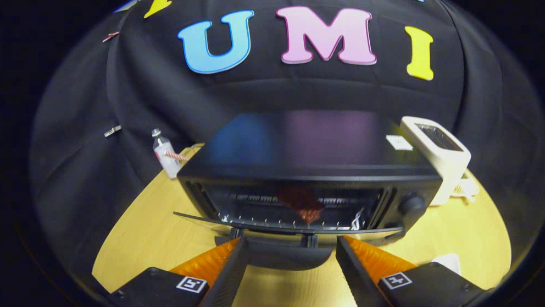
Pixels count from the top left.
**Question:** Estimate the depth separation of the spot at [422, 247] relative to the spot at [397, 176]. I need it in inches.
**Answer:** 2.0 inches

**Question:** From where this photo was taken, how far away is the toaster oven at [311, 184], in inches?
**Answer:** 6.6 inches

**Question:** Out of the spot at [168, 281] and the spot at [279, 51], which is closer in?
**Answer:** The spot at [168, 281]

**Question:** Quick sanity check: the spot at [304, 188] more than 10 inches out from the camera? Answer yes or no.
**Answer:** No

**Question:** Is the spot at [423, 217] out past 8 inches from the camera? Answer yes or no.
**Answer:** Yes

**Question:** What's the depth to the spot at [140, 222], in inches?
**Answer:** 14.4 inches

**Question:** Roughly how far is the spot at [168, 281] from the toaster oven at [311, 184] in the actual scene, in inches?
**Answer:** 6.0 inches

